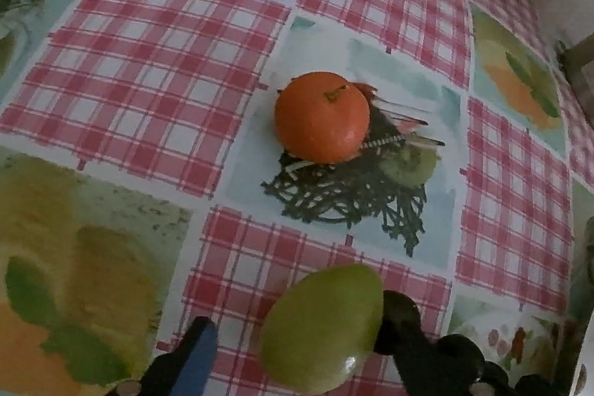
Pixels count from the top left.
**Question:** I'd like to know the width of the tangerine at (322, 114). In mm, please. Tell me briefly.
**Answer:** The width across the tangerine at (322, 114) works out to 39 mm.

